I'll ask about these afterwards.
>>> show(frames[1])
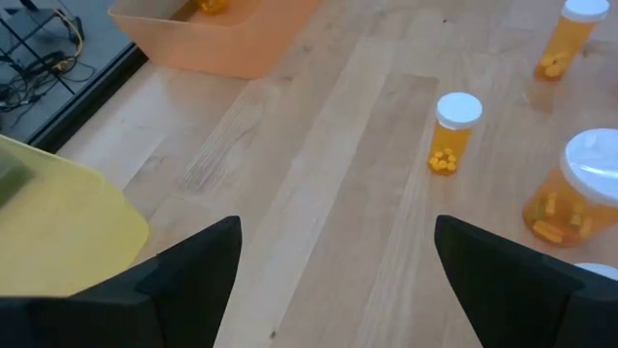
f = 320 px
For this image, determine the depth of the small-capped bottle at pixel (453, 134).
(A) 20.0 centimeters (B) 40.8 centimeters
A
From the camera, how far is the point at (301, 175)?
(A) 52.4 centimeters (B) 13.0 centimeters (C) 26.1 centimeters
C
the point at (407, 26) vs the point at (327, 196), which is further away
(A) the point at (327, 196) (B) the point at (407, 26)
B
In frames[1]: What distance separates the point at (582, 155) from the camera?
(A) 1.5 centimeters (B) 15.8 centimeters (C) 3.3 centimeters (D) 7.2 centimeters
B
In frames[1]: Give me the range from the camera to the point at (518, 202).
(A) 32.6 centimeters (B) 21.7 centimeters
B
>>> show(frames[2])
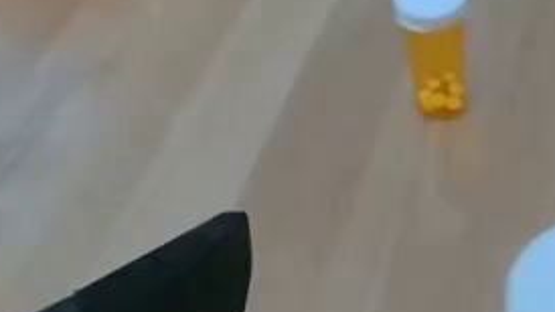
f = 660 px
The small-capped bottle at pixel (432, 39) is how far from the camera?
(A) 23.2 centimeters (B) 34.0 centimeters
A
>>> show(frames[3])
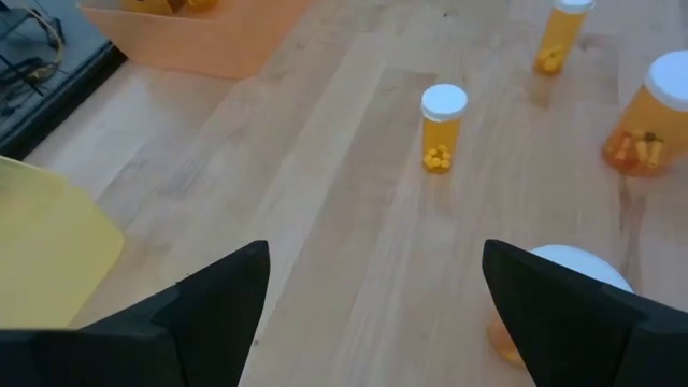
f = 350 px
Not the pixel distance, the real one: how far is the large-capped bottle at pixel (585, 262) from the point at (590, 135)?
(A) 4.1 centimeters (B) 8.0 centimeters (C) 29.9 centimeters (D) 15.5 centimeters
D
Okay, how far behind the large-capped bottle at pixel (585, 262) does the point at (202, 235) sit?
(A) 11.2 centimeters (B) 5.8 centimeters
A
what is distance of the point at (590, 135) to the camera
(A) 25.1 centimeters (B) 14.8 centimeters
A
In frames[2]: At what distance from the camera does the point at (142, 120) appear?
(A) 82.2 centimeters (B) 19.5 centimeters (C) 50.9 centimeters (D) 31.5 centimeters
D
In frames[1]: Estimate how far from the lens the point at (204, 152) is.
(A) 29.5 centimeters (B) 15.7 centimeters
A
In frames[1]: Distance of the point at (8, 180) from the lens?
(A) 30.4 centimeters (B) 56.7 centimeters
A
